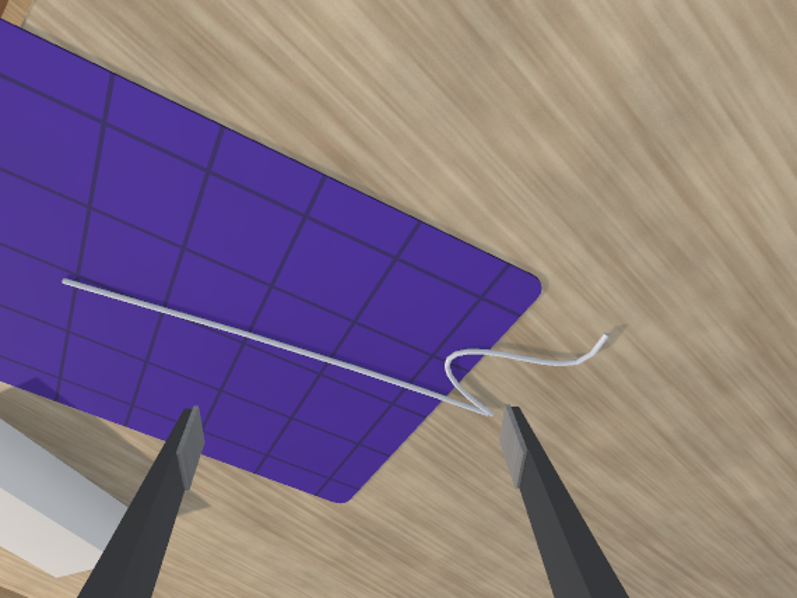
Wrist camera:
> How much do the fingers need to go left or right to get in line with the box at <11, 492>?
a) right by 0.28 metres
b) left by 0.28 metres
b) left by 0.28 metres
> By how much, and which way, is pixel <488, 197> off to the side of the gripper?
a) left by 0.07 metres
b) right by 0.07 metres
b) right by 0.07 metres
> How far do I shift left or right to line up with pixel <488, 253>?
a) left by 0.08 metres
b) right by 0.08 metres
b) right by 0.08 metres
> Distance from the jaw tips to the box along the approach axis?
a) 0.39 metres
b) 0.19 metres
b) 0.19 metres
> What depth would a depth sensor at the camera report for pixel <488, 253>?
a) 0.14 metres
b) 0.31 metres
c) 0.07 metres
b) 0.31 metres
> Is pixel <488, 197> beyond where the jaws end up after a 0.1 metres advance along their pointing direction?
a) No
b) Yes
b) Yes
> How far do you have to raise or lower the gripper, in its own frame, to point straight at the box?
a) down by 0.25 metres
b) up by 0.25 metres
a) down by 0.25 metres
